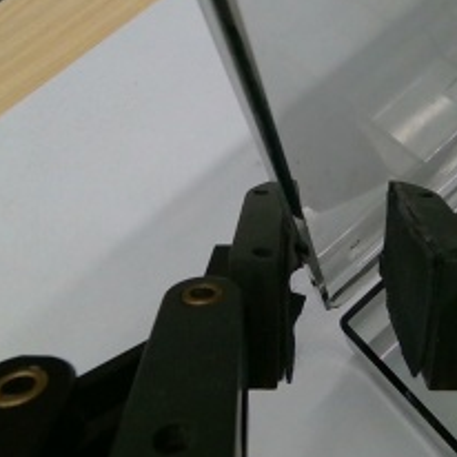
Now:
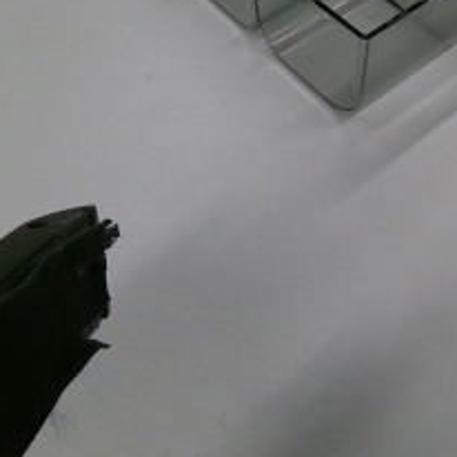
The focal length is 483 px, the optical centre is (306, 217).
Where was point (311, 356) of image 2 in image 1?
out of view
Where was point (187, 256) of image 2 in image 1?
out of view
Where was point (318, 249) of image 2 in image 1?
out of view
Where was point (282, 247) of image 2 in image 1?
out of view
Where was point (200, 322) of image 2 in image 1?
out of view
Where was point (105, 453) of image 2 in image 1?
out of view
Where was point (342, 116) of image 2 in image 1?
out of view
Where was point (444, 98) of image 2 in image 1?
out of view
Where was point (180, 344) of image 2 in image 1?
out of view
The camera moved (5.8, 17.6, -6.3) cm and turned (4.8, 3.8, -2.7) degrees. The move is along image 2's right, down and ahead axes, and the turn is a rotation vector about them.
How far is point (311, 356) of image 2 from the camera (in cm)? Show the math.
In image 1: out of view, so can't triangulate
Depth ≈ 15.1 cm
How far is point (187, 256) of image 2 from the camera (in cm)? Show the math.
In image 1: out of view, so can't triangulate
Depth ≈ 16.7 cm
